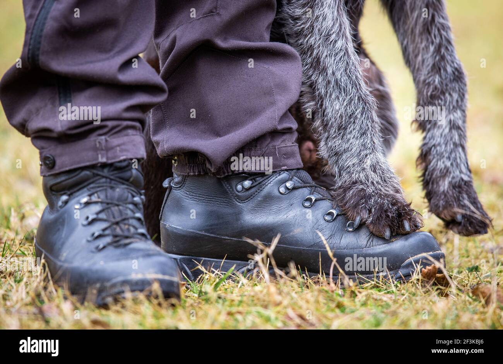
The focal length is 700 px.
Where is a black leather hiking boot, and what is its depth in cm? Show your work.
Pixel: (269, 214)
Opposite edges: (162, 208), (442, 254)
Size in pixels = sqrt((442 - 162)**2 + (254 - 208)**2) = 284 px
Real size ~ 30.1 cm
Depth = focal length * real size / size in pixels = 700 * 30.1 / 284 = 74.2 cm
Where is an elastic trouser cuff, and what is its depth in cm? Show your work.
Pixel: (241, 162)
Opposite edges: (173, 167), (300, 158)
Size in pixels = sqrt((300 - 173)**2 + (167 - 158)**2) = 127 px
Real size ~ 13.5 cm
Depth = focal length * real size / size in pixels = 700 * 13.5 / 127 = 74.4 cm
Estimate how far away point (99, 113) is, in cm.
64.4
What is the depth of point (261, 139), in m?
0.732
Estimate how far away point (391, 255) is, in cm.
72.1
